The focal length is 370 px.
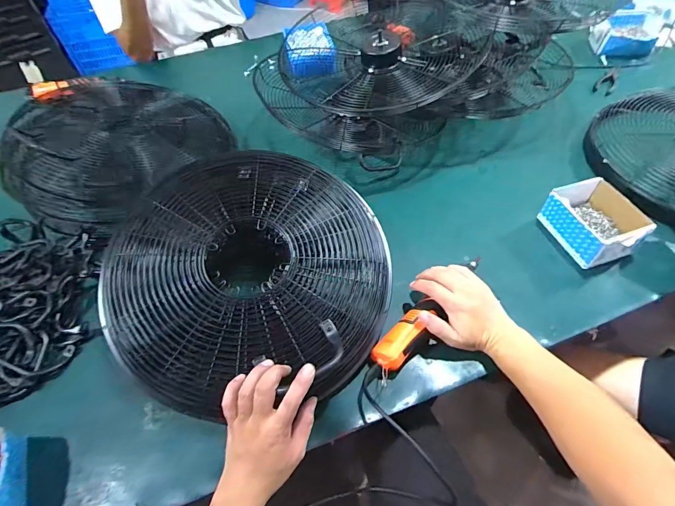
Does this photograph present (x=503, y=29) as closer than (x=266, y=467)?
No

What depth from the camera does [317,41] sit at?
3.811 ft

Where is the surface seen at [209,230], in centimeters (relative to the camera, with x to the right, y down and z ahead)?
(-19.7, -3.5, 56.8)

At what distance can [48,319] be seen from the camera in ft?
2.039

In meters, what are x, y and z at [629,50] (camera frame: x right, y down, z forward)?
(0.862, -0.599, 1.088)

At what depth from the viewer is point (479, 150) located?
886 mm

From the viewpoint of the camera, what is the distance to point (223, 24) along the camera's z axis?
1407 millimetres

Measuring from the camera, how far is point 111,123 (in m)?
0.886

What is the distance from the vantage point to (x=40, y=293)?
62.4 cm

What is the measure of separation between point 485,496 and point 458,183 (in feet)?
3.053

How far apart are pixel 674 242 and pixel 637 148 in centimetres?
23.8

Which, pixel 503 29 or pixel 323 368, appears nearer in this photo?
pixel 323 368

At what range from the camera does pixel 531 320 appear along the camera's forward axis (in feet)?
1.987

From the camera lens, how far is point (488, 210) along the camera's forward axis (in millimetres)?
762

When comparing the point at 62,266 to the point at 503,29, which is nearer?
the point at 62,266

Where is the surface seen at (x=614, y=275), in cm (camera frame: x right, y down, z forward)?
(47.5, 3.9, 63.2)

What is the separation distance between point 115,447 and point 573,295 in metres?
0.745

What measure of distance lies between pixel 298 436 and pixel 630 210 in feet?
2.205

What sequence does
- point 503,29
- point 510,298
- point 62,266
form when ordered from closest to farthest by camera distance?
point 510,298, point 62,266, point 503,29

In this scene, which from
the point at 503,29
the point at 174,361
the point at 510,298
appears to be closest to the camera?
the point at 174,361

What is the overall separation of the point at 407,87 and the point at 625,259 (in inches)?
22.05

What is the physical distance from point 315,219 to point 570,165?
62.1 centimetres

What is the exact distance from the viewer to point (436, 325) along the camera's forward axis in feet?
1.742
